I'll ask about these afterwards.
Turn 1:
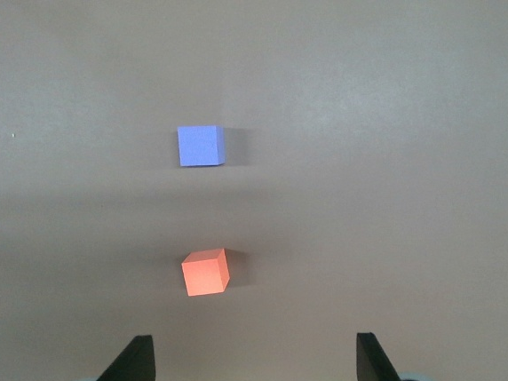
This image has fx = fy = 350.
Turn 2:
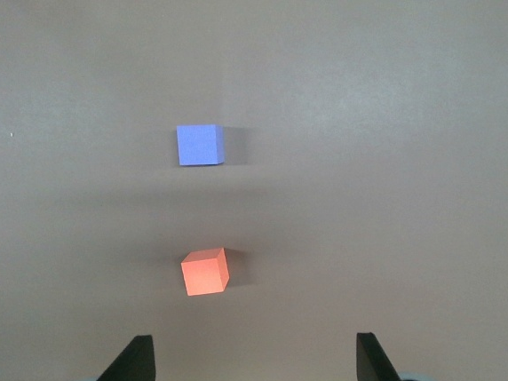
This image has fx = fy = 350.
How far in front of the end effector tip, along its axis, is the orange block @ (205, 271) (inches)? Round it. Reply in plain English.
16 inches or so.

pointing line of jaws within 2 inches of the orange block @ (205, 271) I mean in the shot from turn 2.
no

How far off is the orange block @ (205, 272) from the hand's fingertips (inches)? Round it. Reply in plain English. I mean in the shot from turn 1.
17 inches, roughly.

